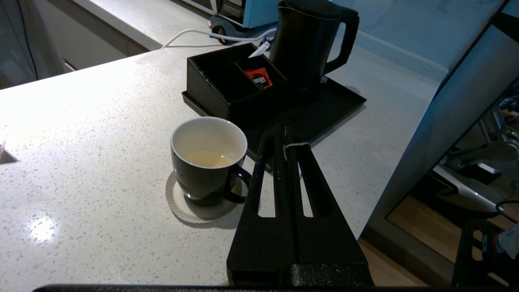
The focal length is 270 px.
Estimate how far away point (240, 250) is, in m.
0.071
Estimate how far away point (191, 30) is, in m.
0.665
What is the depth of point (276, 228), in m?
0.077
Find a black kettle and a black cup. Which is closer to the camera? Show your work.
Black kettle: at (310, 17), depth ≈ 46.9 cm
Black cup: at (208, 138), depth ≈ 34.5 cm
Depths: 34.5 < 46.9
Closer to the camera: black cup
